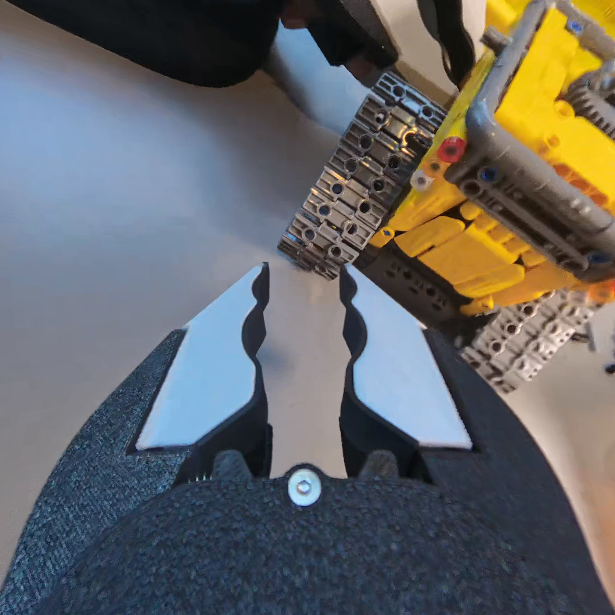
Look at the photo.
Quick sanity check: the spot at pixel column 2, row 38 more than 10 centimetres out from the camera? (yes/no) yes
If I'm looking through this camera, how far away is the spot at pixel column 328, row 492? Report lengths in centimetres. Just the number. 5.2
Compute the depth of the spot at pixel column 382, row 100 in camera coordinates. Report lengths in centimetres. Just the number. 13.6
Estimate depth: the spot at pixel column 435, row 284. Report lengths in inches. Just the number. 6.9
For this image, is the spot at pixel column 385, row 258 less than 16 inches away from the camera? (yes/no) yes
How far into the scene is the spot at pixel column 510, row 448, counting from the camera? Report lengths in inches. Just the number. 2.5
